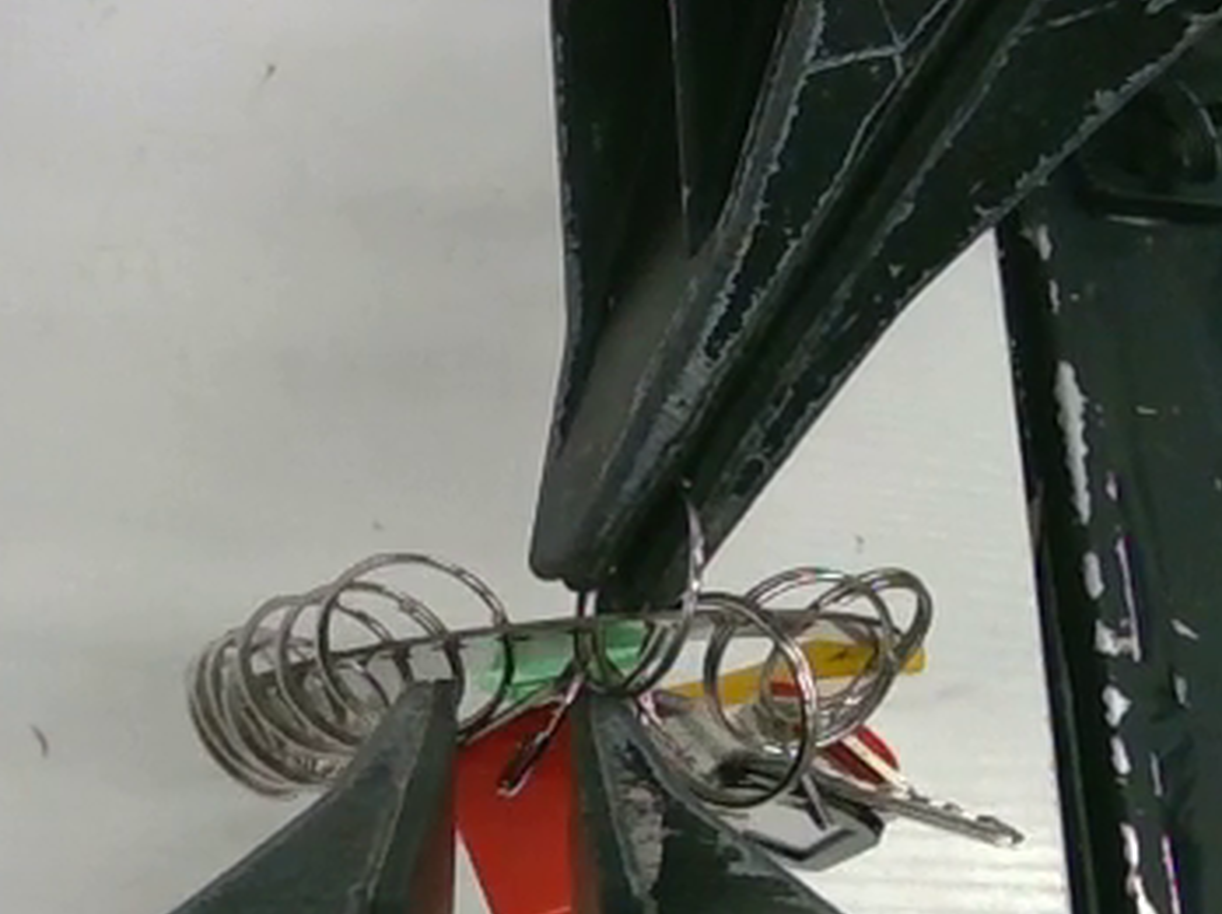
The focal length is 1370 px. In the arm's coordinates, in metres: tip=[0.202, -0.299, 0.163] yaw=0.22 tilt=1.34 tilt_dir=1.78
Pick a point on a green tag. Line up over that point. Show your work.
Green tag: pixel (526, 649)
Where the gripper would land: (507, 709)
Offset right in the image ≈ 0.002 m
Offset up in the image ≈ 0.005 m
Image right, in the arm's axes = (cos(yaw), sin(yaw)) = (cos(0.22), sin(0.22)) = (0.976, 0.218)
Image up, in the arm's axes = (-sin(yaw), cos(yaw)) = (-0.218, 0.976)
Move = offset right × image right + offset up × image up = 0.002 × (0.976, 0.218) + 0.005 × (-0.218, 0.976) = (0.001, 0.005) m
New position = tip + move = (0.202, -0.299) + (0.001, 0.005) = (0.203, -0.294) m
Length of the move = √(0.001² + 0.005²) = 0.005 m
Lined up before moving (within 0.02 m)? 0.005 < 0.02, so yes
